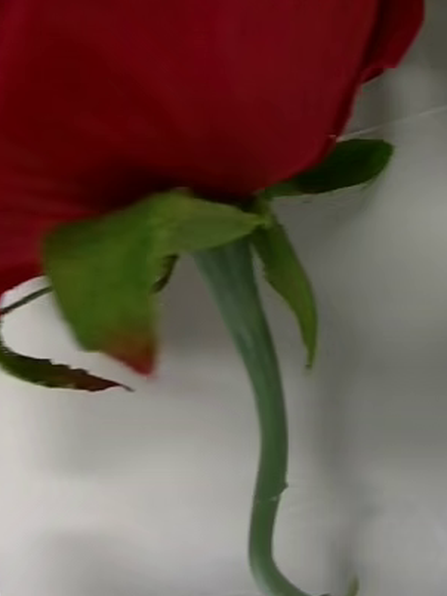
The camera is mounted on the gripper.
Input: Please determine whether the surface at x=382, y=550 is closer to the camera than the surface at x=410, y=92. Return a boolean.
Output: false
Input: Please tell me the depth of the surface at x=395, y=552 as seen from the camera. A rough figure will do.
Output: Close to 0.13 meters.
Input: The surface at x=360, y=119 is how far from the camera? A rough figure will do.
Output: Roughly 0.11 meters from the viewpoint.
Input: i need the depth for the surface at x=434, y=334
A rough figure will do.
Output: 0.12 meters from the camera.
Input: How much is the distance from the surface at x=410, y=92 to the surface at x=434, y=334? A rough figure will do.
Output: Straight line: 0.05 meters.
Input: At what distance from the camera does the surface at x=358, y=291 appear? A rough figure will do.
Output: It's roughly 0.11 meters from the lens.
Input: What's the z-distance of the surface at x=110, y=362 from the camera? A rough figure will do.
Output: I'd estimate 0.12 meters.
